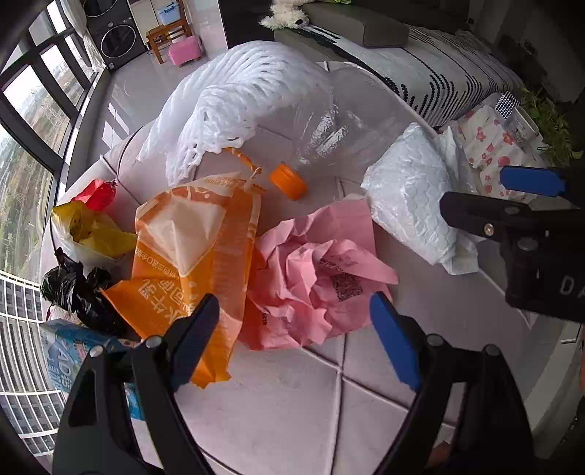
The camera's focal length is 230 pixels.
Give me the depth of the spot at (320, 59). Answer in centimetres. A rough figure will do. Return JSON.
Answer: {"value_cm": 71}
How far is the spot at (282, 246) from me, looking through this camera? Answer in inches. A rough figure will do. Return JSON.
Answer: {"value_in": 6}
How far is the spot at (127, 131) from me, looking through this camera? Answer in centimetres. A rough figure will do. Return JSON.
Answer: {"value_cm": 111}
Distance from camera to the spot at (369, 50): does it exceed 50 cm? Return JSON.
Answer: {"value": true}
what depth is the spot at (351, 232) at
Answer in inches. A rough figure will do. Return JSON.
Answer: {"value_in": 6}
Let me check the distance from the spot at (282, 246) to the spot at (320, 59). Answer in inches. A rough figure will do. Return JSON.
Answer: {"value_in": 37}
